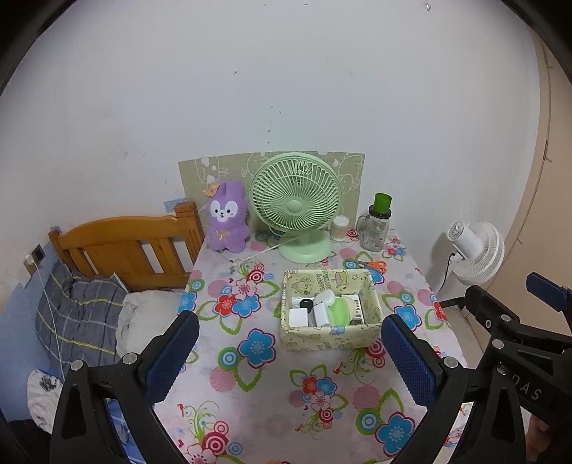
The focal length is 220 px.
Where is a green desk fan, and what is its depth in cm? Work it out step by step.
Pixel: (295, 207)
Edges: (249, 198), (335, 214)
Span in the image = √((335 − 249)² + (214 − 198)²) = 87 px
True span ≈ 21.4 cm
Distance = focal length × true span ÷ span in the image = 220 × 21.4 ÷ 87 = 54.1 cm
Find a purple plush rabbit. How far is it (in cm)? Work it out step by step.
Pixel: (229, 218)
Edges: (225, 182), (230, 251)
Span in the image = √((230 − 225)² + (251 − 182)²) = 69 px
True span ≈ 22.1 cm
Distance = focal length × true span ÷ span in the image = 220 × 22.1 ÷ 69 = 70.5 cm
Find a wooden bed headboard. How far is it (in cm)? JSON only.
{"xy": [125, 246], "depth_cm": 74.8}
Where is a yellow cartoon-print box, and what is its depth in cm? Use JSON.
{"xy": [331, 337], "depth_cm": 38.9}
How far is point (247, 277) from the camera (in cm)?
61.5
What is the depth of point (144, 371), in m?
0.060
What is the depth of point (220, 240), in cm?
67.0
